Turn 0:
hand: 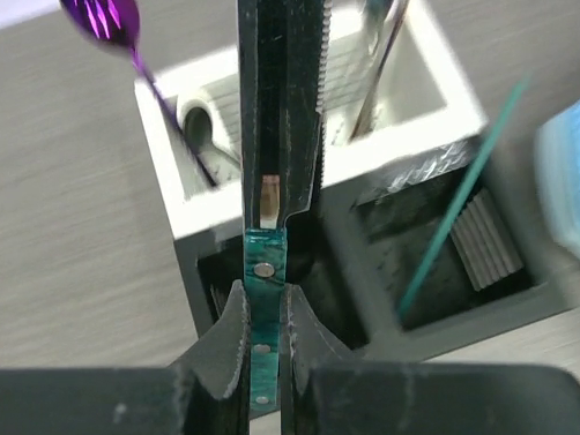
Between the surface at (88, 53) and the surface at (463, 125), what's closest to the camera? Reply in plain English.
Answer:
The surface at (463, 125) is closest.
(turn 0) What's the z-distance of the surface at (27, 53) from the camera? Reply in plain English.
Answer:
Roughly 47.3 centimetres.
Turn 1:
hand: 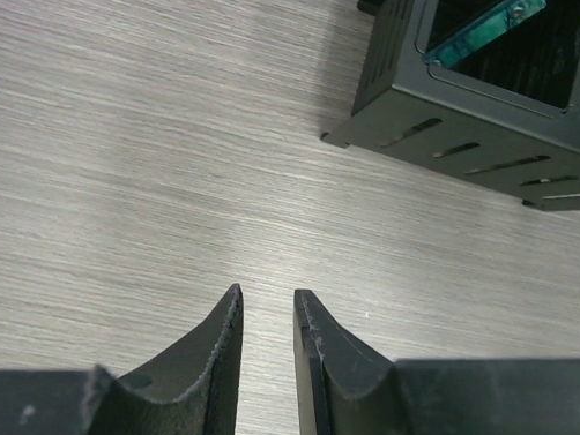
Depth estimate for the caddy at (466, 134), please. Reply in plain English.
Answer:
The caddy at (466, 134) sits about 23.2 centimetres away.
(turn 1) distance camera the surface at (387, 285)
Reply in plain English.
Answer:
It's about 33.5 centimetres away.
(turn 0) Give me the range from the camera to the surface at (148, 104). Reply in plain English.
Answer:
Estimated at 28.5 centimetres.
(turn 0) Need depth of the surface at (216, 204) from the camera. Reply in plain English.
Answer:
It's 25.9 centimetres away.
